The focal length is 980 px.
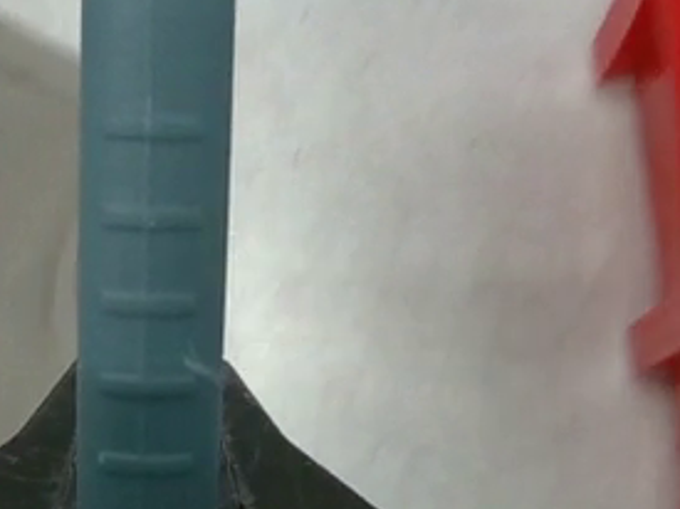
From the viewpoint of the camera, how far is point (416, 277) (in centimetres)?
31.2

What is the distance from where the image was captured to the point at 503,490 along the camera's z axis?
0.969ft

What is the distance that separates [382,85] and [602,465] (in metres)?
0.13

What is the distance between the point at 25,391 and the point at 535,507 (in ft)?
0.52

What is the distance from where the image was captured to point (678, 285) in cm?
26.9

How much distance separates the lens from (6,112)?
320 mm

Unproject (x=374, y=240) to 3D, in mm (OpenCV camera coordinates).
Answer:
(10, -4, 315)

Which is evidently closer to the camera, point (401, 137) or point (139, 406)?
point (139, 406)

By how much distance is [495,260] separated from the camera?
0.31 meters

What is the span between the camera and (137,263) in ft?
0.22

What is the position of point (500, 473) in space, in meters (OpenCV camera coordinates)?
(0.045, 0.064, 0.297)

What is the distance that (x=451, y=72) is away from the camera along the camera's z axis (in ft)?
1.07

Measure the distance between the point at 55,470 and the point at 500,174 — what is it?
24.3cm

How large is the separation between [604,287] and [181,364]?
0.26m

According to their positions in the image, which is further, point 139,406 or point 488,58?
point 488,58

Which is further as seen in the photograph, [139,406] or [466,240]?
[466,240]

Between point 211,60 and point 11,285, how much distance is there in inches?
10.60

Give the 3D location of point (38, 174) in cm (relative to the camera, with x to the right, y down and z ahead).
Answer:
(-10.0, -2.7, 31.2)

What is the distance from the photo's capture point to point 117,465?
70 millimetres

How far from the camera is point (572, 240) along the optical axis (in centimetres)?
31.2

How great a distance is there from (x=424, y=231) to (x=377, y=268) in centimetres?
1.9
